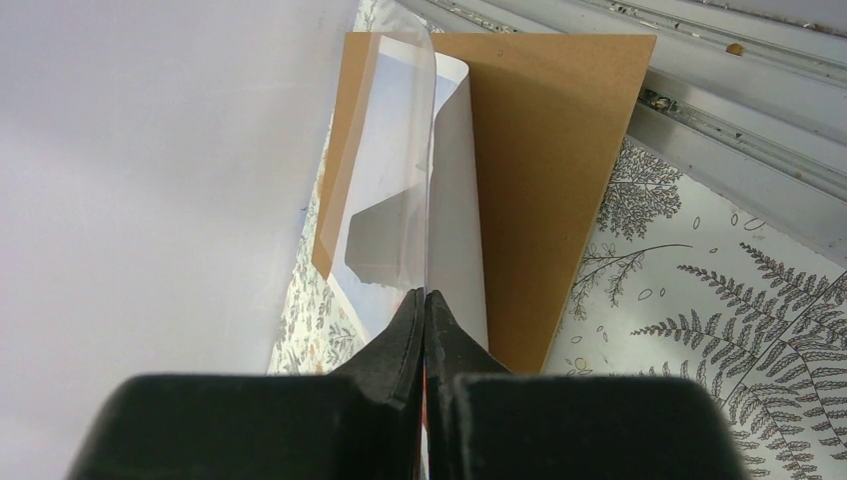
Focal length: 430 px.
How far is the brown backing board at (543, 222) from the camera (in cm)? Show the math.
Physical size: about 20.5 cm
Edges: (543, 34), (543, 362)
Size in the image = 362 - 34 = 328 px
Depth = focal length * physical size / size in the image = 430 * 20.5 / 328 = 26.9 cm
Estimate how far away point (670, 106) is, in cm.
23.2
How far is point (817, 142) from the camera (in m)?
0.181
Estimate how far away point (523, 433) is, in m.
0.031
